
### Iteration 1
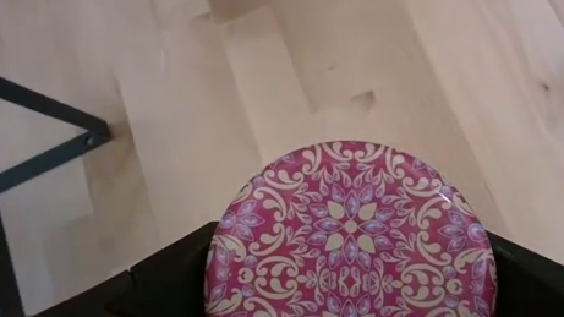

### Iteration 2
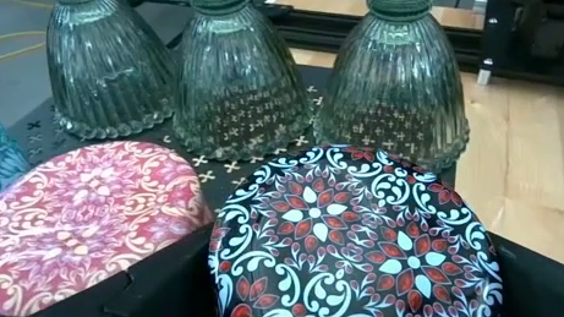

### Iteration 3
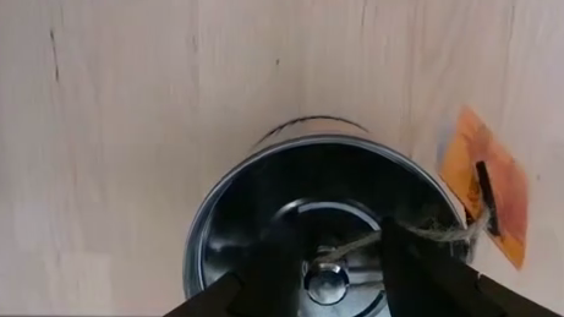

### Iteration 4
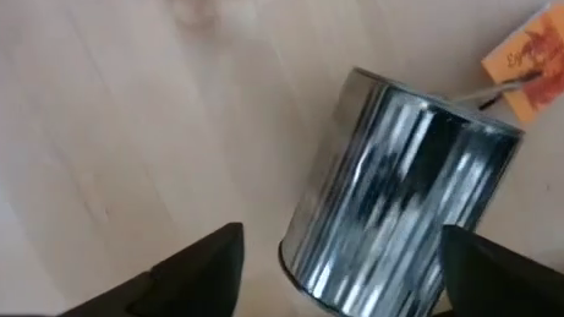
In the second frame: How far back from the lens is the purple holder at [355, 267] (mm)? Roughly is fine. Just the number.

78

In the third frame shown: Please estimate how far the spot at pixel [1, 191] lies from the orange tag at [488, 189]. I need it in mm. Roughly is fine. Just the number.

221

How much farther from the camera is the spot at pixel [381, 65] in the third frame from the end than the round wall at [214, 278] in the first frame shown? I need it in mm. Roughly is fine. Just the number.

64

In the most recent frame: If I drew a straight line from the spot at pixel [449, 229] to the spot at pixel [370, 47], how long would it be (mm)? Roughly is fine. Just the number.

126

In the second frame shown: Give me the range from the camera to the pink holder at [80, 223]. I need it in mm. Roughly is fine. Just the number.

108

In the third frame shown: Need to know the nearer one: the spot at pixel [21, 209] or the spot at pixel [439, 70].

spot at pixel [439, 70]

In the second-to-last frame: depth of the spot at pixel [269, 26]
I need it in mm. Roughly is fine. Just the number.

164

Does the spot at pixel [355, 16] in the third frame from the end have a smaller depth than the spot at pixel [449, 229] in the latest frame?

nope

